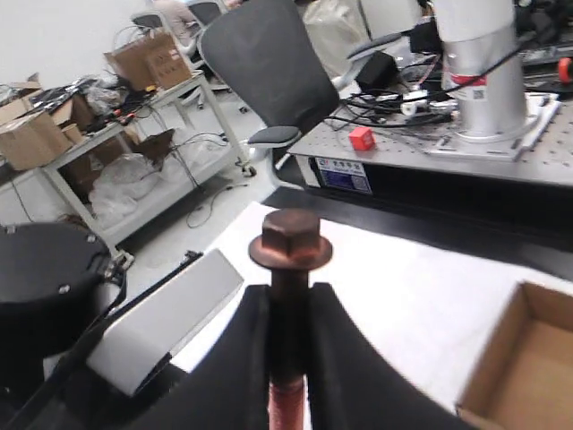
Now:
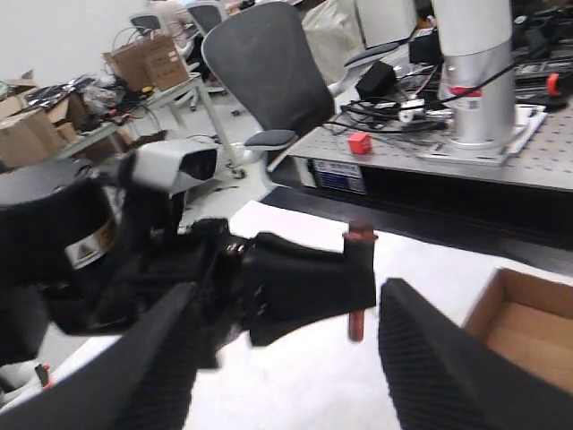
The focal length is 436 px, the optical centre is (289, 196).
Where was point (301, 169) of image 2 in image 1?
[303, 168]
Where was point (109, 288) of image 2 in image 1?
moved
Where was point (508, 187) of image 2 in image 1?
[522, 184]
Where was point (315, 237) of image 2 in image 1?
hidden
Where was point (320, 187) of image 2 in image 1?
[324, 187]
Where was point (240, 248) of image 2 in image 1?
moved
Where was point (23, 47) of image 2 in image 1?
[28, 50]
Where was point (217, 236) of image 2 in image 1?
moved
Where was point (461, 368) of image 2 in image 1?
on the gripper
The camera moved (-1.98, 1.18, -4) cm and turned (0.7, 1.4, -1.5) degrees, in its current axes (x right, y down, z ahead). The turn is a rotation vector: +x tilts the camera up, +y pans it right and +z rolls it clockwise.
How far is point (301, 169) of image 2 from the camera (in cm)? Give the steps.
Same point in image 1: (303, 168)
Lens distortion: small
Corrected for the turn = (303, 168) rotated by (-0.7, -1.4, 1.5) degrees = (293, 174)
Disparity in x = 293 - 301 = -8 px, too small to triangulate
Estimated depth ≈ 102.0 cm
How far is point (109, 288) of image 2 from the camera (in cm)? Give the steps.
Same point in image 1: it moved, so can't triangulate
Estimated depth ≈ 24.7 cm
